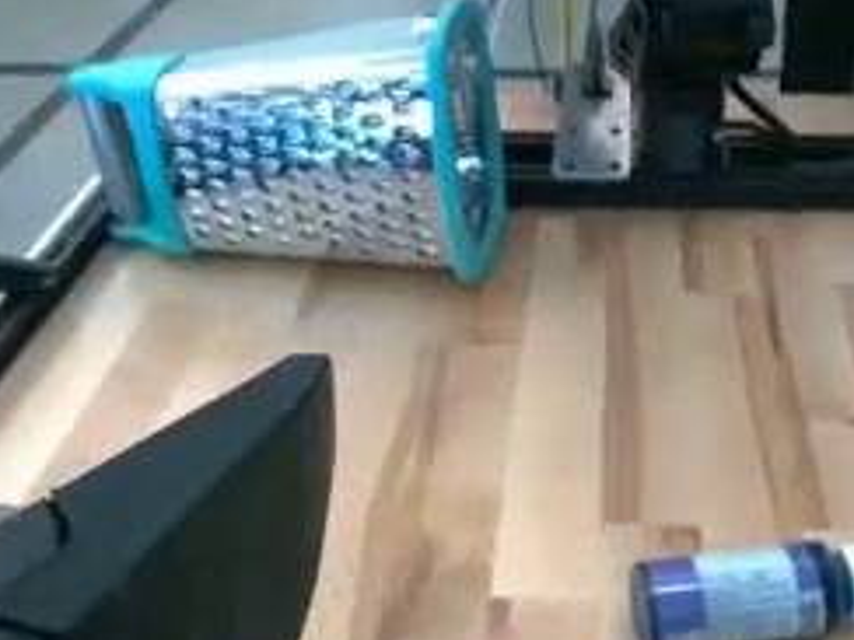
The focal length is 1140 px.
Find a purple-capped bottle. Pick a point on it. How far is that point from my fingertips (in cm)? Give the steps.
Where the fingertips would meet: at (636, 409), depth ~ 11.0 cm
Purple-capped bottle: at (726, 599), depth ~ 42.3 cm
Forward = object depth - fingertip depth = 42.3 - 11.0 = 31.3 cm
Right of the fingertips ~ 6.3 cm
Down from the fingertips ~ 12.6 cm
Total distance = sqrt(forward**2 + right**2 + down**2) = sqrt(31.3**2 + 6.3**2 + 12.6**2) = 34.3 cm
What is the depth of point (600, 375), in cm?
58.9
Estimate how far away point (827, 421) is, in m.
0.556
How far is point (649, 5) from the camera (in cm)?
67.4
